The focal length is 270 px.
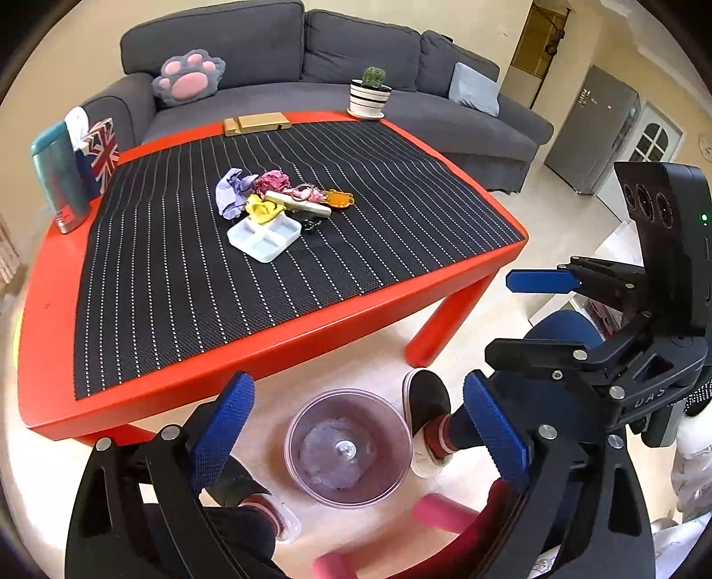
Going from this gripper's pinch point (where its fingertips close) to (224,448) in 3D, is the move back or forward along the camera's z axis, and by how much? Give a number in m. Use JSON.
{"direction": "back", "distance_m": 0.050}

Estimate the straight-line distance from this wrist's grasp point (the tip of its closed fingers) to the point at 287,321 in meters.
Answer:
0.100

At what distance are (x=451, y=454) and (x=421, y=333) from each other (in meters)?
0.306

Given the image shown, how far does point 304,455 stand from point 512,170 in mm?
1829

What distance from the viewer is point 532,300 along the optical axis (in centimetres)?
100.4

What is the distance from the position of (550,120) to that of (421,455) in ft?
12.432

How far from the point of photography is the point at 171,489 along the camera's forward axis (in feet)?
0.151

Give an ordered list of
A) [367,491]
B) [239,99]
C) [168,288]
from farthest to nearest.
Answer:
[239,99]
[367,491]
[168,288]

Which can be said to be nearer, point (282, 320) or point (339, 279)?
point (282, 320)

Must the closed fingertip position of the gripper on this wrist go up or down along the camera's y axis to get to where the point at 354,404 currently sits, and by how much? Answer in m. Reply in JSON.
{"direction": "down", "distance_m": 0.161}

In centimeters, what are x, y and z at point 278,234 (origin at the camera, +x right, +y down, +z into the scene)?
(-7.8, -6.5, 25.2)

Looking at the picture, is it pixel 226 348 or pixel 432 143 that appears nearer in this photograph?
pixel 226 348

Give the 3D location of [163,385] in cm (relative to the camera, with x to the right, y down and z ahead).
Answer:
(-14.5, 6.2, 15.8)

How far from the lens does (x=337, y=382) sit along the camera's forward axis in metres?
0.675

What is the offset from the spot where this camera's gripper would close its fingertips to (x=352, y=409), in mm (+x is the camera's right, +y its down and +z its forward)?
(-12, 181, 388)

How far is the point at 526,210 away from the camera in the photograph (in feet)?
4.953

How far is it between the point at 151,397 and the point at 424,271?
0.900ft

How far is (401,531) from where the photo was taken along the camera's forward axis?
47.0 cm

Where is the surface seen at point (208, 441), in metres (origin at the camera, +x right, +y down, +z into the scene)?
(-0.050, 0.047, 0.073)

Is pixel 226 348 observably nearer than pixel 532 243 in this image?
Yes

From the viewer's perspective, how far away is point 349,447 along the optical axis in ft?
1.796

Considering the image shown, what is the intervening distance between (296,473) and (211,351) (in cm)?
29.1

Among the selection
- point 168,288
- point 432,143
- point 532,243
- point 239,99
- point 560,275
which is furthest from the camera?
point 532,243

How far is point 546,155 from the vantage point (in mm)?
2493

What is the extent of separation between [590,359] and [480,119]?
145.8 centimetres

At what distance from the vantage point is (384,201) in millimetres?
334

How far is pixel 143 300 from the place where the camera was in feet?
0.626
